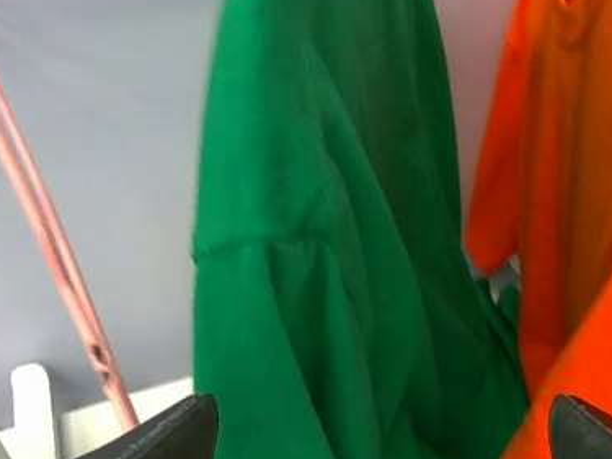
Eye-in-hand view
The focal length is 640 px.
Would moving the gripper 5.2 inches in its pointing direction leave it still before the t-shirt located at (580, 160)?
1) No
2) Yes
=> 2
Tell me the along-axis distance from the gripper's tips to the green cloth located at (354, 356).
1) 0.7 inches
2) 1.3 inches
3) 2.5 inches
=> 2
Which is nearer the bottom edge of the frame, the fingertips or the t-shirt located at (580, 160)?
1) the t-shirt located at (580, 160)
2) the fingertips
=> 2
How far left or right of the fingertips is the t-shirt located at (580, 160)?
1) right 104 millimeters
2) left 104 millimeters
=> 1
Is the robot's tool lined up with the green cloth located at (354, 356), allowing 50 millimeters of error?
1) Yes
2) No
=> 1
